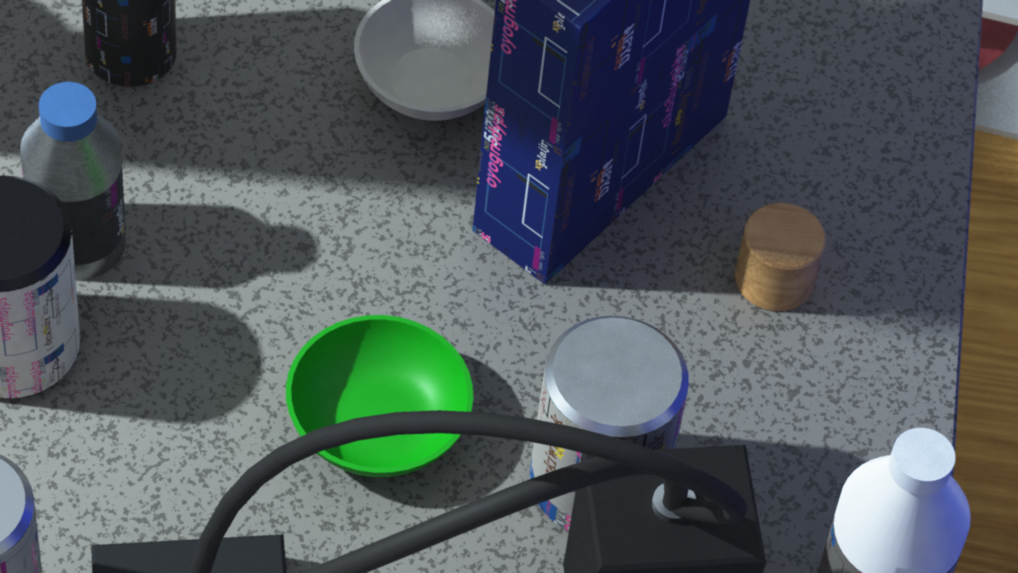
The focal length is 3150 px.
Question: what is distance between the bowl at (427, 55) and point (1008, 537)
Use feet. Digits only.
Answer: 3

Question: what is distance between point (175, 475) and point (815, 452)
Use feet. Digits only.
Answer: 1

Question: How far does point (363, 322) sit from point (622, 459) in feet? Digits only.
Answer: 1

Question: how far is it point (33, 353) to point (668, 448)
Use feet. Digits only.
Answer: 1

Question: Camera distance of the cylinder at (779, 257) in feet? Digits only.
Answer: 6

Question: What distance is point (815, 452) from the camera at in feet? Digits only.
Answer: 6

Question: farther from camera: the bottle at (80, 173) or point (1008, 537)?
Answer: point (1008, 537)

